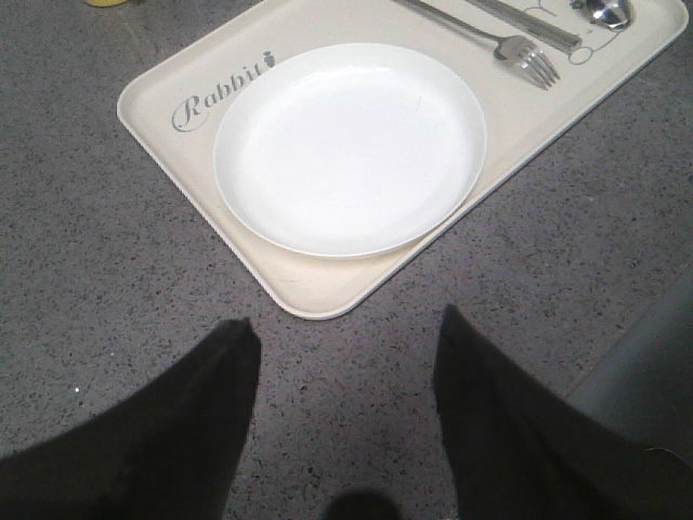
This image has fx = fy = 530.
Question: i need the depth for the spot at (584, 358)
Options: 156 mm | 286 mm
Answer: 286 mm

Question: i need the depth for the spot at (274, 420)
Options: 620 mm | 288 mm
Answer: 288 mm

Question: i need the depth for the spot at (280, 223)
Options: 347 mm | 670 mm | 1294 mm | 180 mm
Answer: 347 mm

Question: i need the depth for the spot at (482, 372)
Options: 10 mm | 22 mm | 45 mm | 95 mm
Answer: 95 mm

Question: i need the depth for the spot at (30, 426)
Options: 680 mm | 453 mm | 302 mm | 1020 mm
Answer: 302 mm

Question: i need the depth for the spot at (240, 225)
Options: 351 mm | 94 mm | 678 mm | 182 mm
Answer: 351 mm

